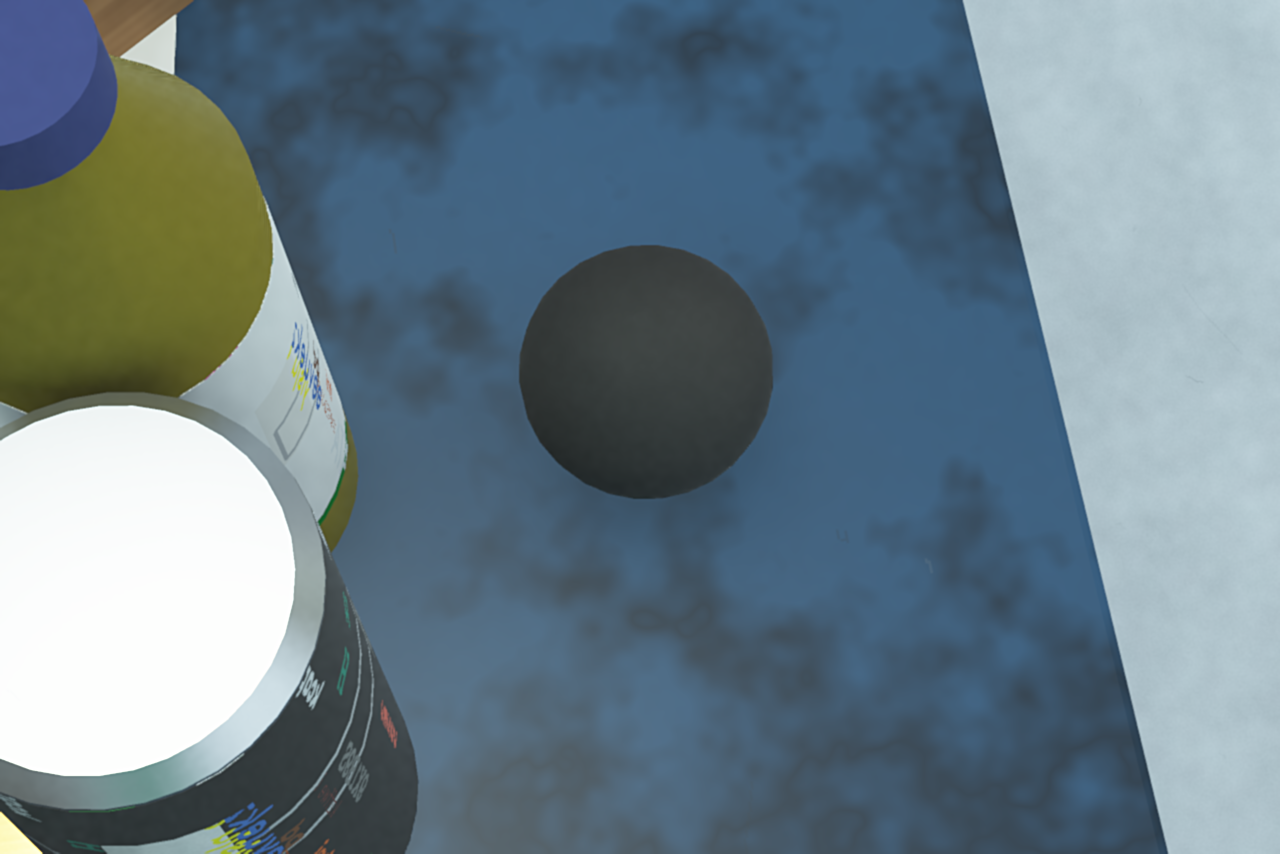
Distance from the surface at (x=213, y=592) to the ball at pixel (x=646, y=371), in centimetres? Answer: 11.8 cm.
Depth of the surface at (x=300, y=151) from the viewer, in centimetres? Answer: 58.1 cm.
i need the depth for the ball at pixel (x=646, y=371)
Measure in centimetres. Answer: 50.7 cm.
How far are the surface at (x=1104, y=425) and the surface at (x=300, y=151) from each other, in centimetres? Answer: 77.1 cm.
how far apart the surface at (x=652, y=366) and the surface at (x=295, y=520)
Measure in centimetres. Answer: 10.6 cm.
